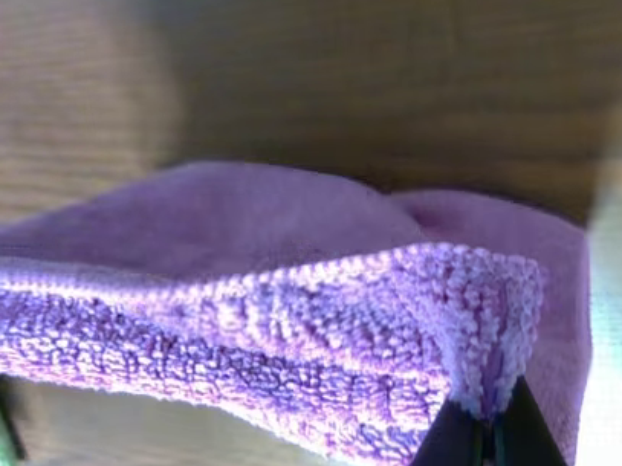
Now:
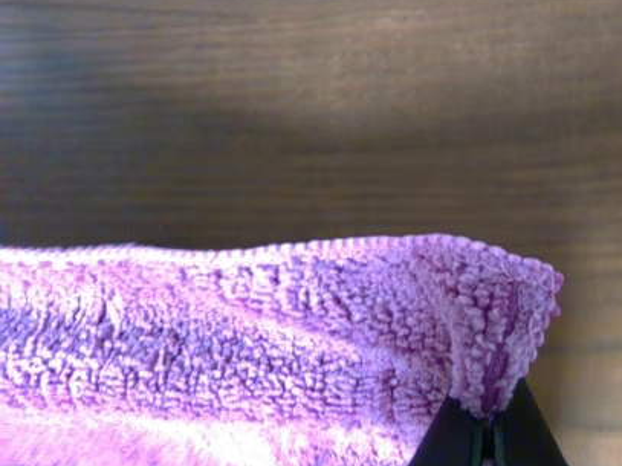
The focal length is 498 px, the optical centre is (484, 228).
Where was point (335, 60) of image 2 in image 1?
out of view
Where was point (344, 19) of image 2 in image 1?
out of view
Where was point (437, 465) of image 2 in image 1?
on the gripper
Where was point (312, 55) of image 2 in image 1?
out of view
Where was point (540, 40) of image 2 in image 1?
out of view
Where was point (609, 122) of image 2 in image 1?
out of view
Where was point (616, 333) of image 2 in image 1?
out of view
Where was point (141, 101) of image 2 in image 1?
out of view
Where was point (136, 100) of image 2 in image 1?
out of view
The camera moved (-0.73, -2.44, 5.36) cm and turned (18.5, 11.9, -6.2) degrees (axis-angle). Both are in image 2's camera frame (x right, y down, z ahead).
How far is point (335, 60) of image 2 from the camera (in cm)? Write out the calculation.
Match in image 1: out of view, so can't triangulate
Depth ≈ 21.1 cm
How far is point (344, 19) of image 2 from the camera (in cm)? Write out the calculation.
Match in image 1: out of view, so can't triangulate
Depth ≈ 21.3 cm
